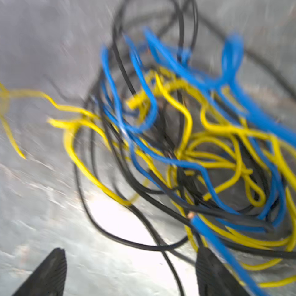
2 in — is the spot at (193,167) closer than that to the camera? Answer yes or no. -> no
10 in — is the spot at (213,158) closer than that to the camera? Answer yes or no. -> yes
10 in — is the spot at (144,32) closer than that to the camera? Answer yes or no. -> yes
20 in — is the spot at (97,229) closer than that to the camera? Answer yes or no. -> yes
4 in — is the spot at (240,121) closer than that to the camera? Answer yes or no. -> no
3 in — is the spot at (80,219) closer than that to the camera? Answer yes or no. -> no
